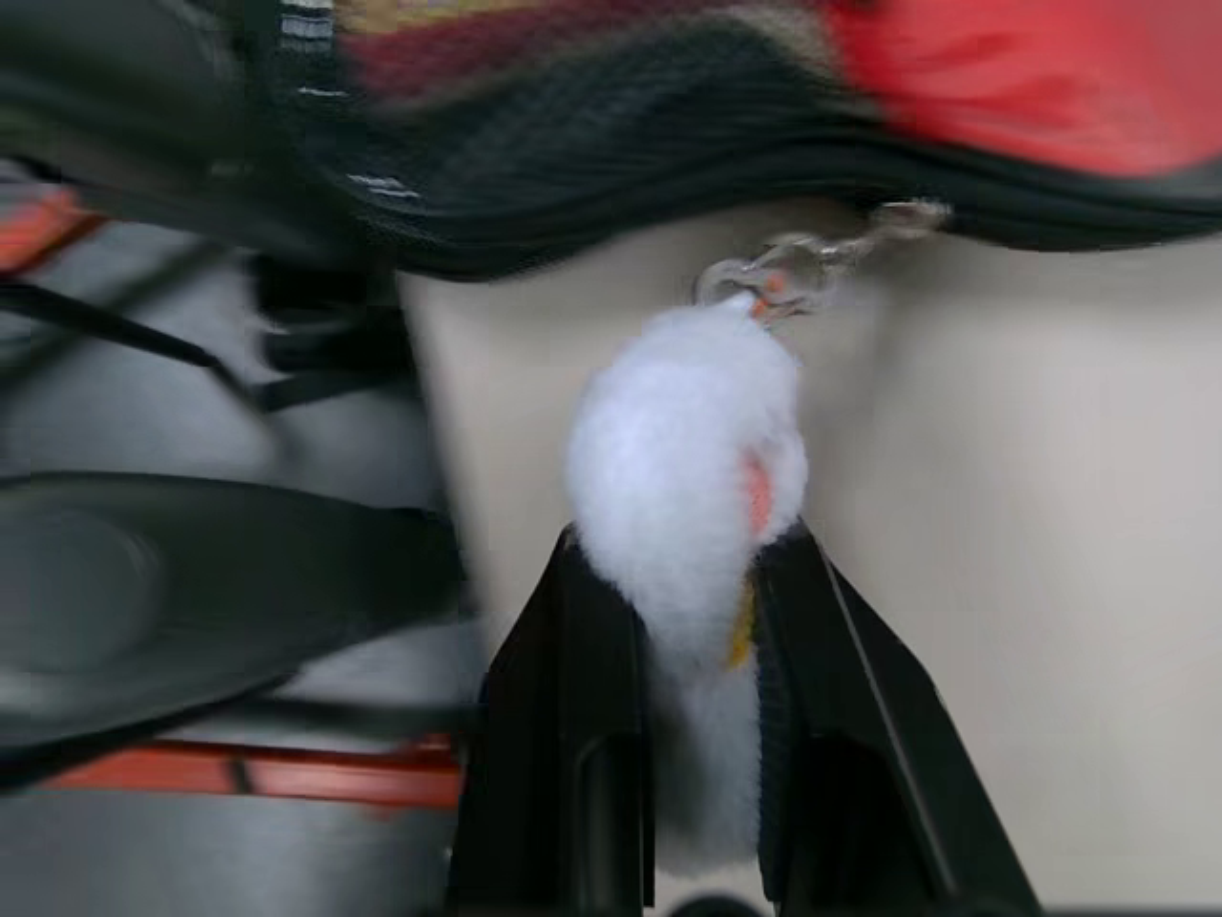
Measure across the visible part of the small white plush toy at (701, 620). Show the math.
Physical span ≈ 5.7 cm
Opposite edges: (672, 313), (725, 864)
Apparent span = sqrt((725 - 672)^2 + (864 - 313)^2) = 554 px
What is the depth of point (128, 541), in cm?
24.5
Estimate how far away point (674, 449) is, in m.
0.069
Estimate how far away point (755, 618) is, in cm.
6.9
